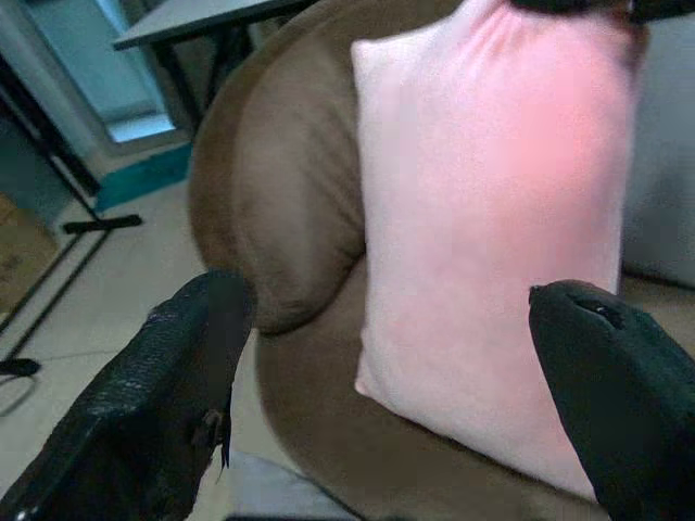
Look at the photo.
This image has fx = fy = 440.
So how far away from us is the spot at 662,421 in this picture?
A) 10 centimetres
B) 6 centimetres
B) 6 centimetres

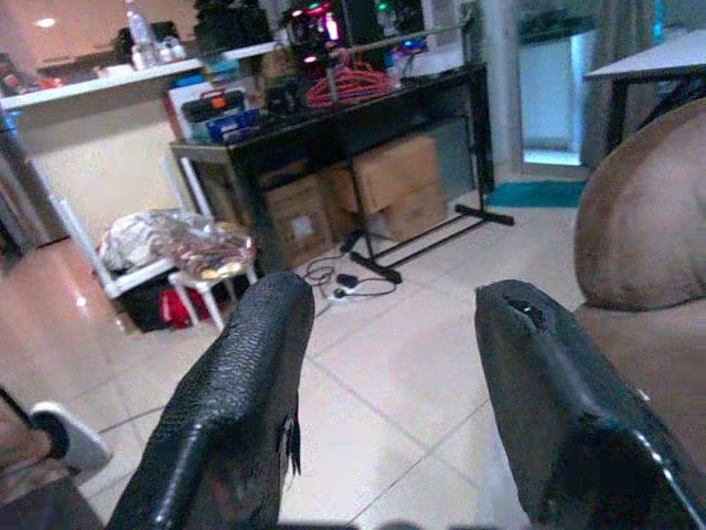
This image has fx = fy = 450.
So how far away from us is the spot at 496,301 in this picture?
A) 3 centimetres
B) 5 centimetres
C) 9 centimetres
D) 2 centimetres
C) 9 centimetres

